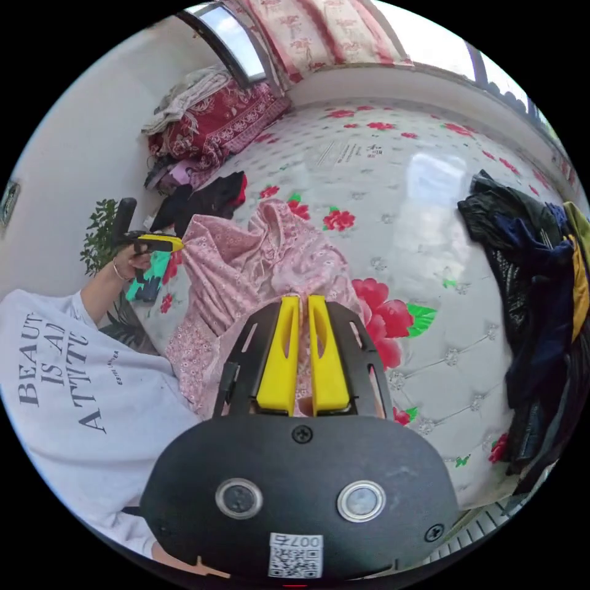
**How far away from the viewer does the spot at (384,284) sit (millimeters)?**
307mm

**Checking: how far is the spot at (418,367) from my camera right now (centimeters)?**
24.3cm

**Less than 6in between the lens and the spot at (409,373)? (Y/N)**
N

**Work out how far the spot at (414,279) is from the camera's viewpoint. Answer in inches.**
11.4in

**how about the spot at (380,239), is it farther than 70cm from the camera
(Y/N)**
N

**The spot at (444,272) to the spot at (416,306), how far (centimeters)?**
10.5cm

